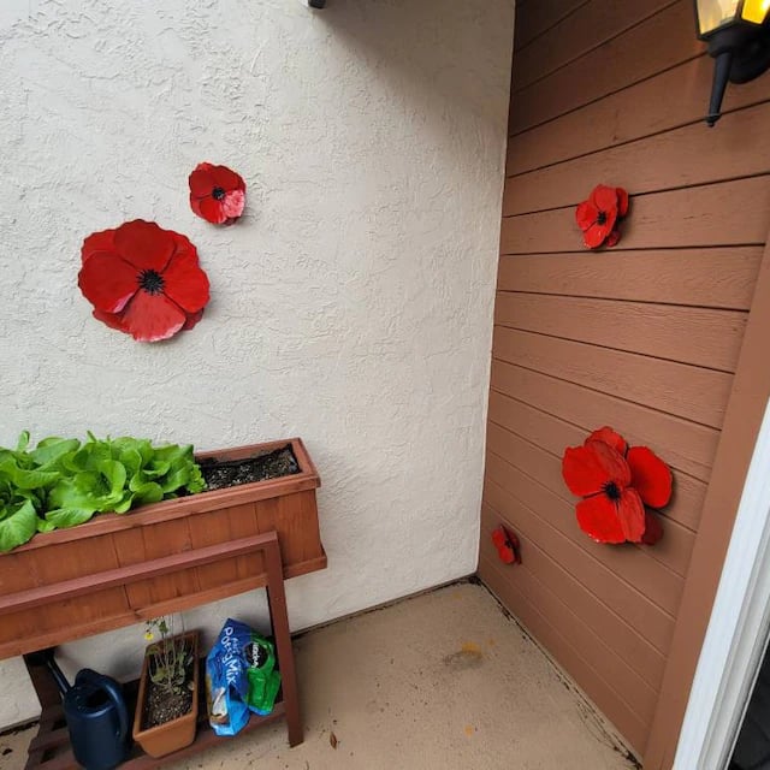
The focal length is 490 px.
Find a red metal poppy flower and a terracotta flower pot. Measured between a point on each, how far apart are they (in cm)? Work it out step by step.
Red metal poppy flower: at (143, 280), depth ≈ 117.8 cm
Terracotta flower pot: at (171, 728), depth ≈ 119.5 cm
Gap in the image plane ≈ 108.2 cm
Depth gap = 119.5 - 117.8 = 1.7 cm
Distance = √(gap in the image plane² + depth gap²) = √(108.2² + 1.7²) = 108.2 cm
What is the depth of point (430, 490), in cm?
169.4
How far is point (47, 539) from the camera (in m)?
0.982
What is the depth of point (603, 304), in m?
1.210
